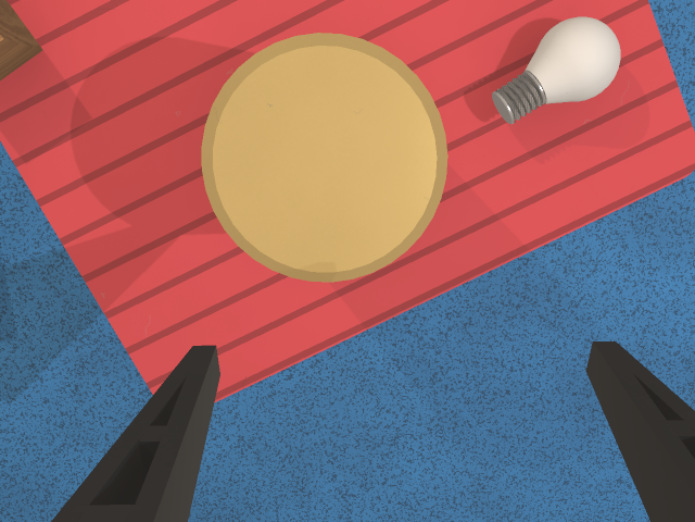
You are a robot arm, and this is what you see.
The bulb at [563, 69] vs the can at [324, 157]: is the first one farther from the camera? Write 1 for yes and 0 for no.
=> 1
Could you estimate how far the spot at [48, 153] is from the camera? In cm, please.
=> 28.7 cm
What is the direct line distance between the bulb at [563, 69] and the can at [324, 157]? In cm, please.
=> 13.1 cm
Farther one, the spot at [538, 451] or the spot at [406, 30]?
=> The spot at [538, 451]
